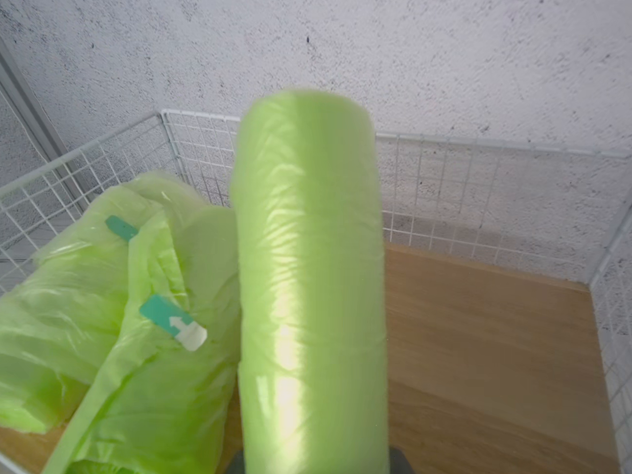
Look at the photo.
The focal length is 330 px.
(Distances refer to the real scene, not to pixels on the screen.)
distance between the point at (335,419) and the point at (436,90) - 300 mm
range delta the point at (605,443) minus the point at (92,452) - 32 mm
the point at (335,419) camera distance - 65 mm
shallower of the point at (258,14) and the point at (198,454) - the point at (198,454)
the point at (436,90) range from camera - 301 mm
3D dist the point at (605,443) to the point at (198,454) - 154 mm
